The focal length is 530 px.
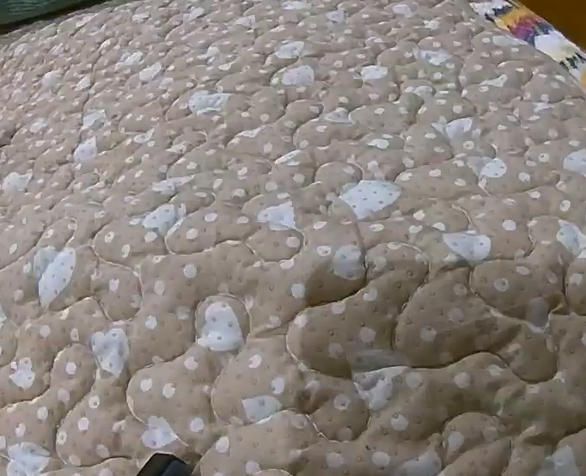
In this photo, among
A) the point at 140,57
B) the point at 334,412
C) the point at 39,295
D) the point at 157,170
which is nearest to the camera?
the point at 334,412

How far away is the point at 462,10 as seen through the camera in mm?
237

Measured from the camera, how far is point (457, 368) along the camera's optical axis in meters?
0.101

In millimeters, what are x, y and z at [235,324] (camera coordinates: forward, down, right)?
(123, 20, -14)

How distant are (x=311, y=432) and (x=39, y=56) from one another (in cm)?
33.7

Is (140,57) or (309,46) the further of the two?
(140,57)

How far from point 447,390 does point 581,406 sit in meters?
0.028

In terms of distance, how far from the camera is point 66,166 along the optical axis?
206 mm

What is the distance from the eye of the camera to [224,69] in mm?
232

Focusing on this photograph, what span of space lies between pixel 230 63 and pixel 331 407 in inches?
7.06

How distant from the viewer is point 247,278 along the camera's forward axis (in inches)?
5.22

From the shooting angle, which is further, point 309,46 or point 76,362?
point 309,46

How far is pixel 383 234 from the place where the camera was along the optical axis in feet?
0.438

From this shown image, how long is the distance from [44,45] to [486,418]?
1.301ft

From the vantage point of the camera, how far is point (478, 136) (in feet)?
0.520

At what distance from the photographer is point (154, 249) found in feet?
0.493

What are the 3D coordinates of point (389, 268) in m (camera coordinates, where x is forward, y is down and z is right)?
(0.124, 0.007, 0.023)

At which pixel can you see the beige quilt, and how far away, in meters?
(421, 230), 0.131 meters
